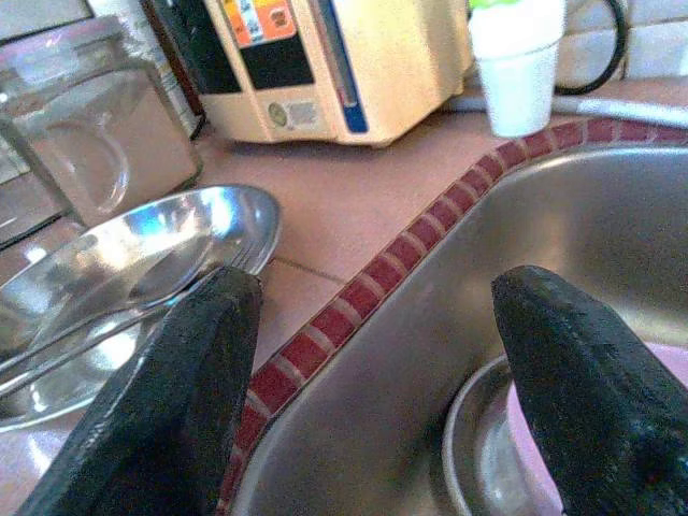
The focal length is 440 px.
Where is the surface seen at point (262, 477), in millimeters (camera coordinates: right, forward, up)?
(-30, 160, -84)

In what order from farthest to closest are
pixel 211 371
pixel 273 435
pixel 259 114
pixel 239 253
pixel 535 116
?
1. pixel 259 114
2. pixel 535 116
3. pixel 239 253
4. pixel 273 435
5. pixel 211 371

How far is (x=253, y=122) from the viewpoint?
35.8 centimetres

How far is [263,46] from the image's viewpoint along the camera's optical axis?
298mm

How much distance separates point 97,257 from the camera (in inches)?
10.72

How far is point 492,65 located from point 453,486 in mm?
251

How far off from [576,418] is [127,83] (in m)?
0.36

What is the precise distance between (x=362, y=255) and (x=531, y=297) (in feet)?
0.49

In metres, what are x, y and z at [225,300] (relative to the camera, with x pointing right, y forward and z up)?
(-0.022, 0.080, -0.009)

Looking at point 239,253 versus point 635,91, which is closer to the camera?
point 239,253

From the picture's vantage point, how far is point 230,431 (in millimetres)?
79

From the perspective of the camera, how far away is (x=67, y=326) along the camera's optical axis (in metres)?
0.24

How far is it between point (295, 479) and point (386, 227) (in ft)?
0.45

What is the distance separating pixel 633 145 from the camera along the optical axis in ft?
0.81

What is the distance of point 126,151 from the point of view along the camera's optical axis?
0.33m

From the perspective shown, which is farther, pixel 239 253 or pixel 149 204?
pixel 149 204

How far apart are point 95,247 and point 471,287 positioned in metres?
0.24

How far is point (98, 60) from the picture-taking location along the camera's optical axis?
1.008ft

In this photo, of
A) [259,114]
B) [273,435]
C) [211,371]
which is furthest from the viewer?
[259,114]

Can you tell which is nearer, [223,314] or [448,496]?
[223,314]

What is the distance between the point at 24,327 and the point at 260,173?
0.632ft

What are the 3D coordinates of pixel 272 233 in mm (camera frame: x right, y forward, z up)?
(-34, 212, 9)

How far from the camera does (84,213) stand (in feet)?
1.10
